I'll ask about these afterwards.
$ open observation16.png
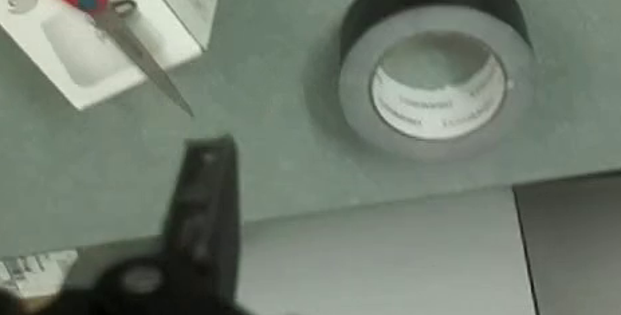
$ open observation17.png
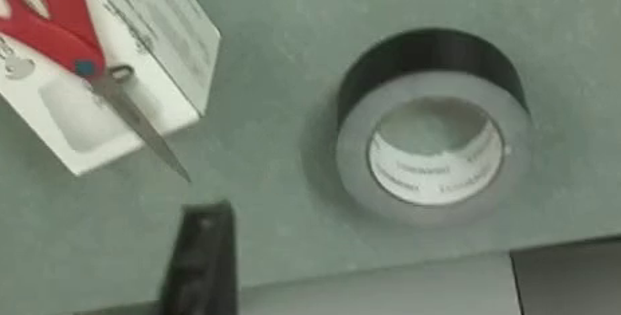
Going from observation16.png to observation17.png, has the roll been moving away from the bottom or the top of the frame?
the top
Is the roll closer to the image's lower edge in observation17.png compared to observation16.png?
yes
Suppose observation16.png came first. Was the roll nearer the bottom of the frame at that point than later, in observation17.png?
no
